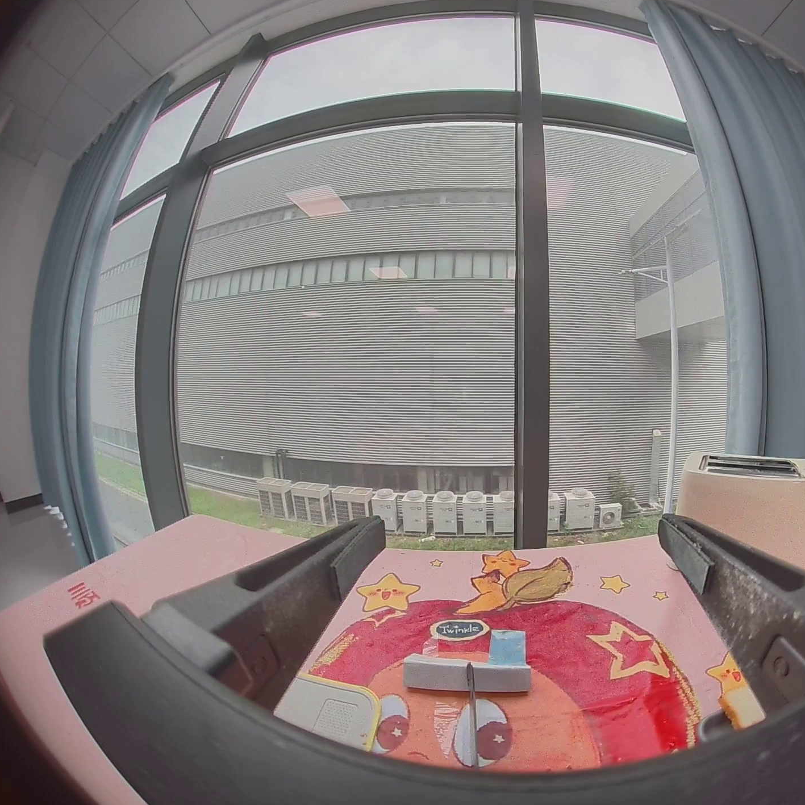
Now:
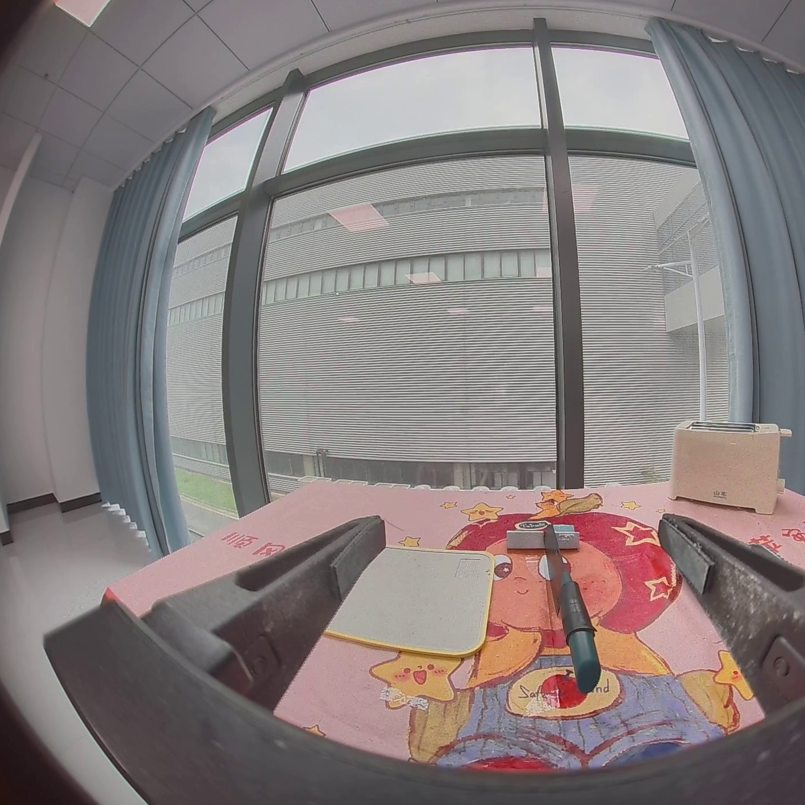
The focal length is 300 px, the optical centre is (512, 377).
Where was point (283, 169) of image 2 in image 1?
[227, 135]
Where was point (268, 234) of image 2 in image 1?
[208, 210]
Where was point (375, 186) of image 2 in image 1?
[319, 151]
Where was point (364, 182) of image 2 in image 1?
[308, 146]
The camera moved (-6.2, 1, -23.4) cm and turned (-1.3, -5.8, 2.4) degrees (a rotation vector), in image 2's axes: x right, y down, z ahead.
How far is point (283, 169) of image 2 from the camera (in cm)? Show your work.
Same point in image 1: (227, 135)
Lens distortion: too large to triangulate
Depth ≈ 113.3 cm
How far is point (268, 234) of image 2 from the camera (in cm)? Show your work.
Same point in image 1: (208, 210)
Lens distortion: too large to triangulate
Depth ≈ 112.8 cm
